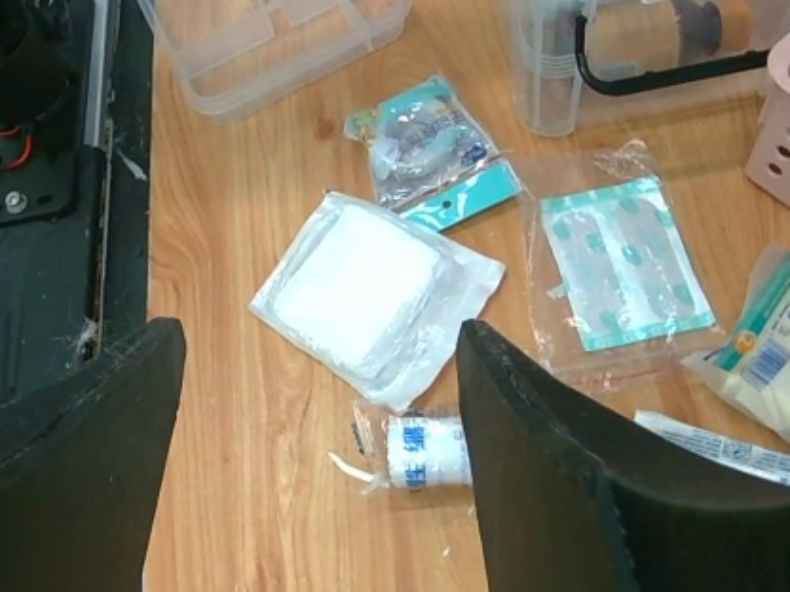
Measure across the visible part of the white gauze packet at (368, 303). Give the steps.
Physical size ~ 9.0 cm
Endpoints: (326, 365), (421, 227)
Size in the image = sqrt((421 - 326)**2 + (365 - 227)**2) = 168 px
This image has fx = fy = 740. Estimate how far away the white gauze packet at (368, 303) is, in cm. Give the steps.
Depth = focal length * physical size / size in the image = 740 * 9.0 / 168 = 39.6 cm
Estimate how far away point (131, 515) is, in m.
0.117
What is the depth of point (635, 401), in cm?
35.0
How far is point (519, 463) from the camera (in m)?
0.098
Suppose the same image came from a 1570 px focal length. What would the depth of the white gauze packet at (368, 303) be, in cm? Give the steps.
Depth = focal length * physical size / size in the image = 1570 * 9.0 / 168 = 84.1 cm
